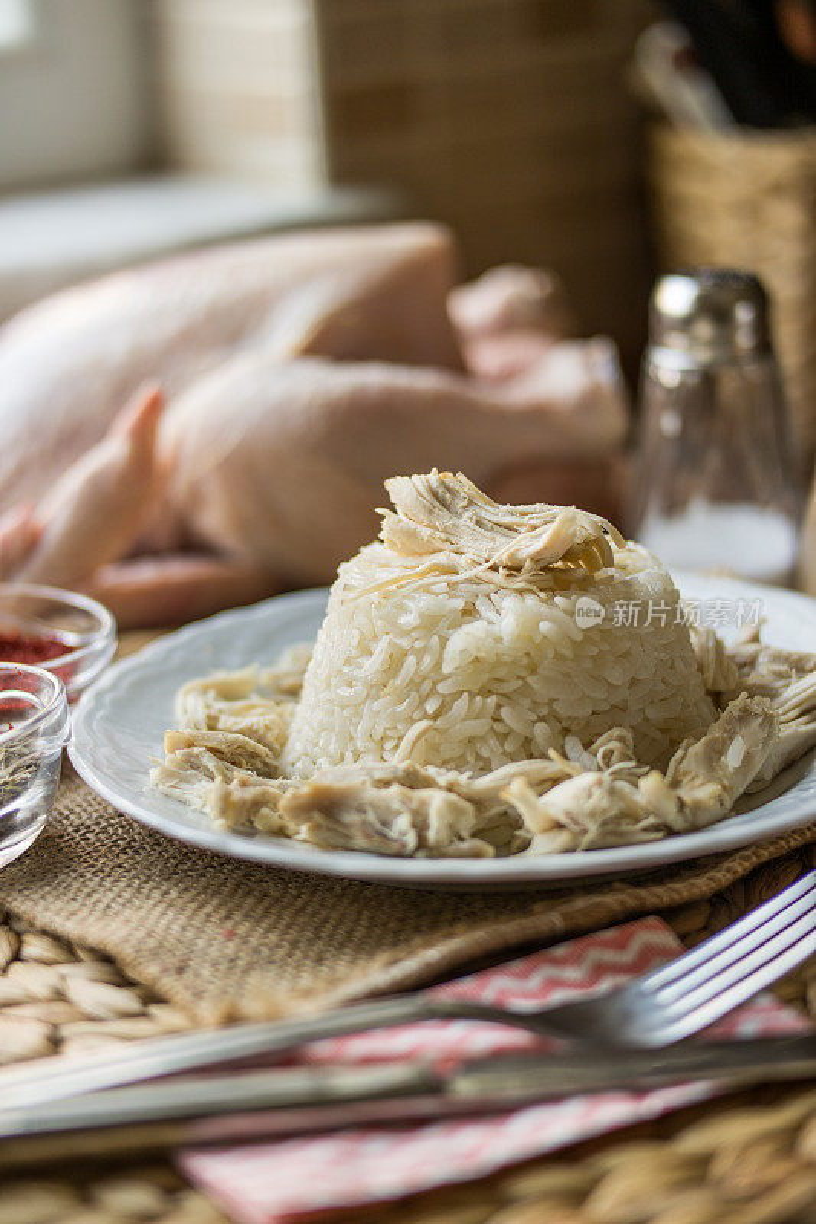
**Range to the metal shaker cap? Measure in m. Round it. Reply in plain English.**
0.73m.

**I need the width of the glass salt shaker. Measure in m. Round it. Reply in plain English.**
About 0.05m across.

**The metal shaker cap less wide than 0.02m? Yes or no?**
no

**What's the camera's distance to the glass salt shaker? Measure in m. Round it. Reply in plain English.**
Approximately 0.76m.

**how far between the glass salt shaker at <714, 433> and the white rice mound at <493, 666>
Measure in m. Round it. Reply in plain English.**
I'd say 0.25m.

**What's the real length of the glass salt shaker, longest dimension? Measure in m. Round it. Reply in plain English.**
I make the glass salt shaker about 0.10m.

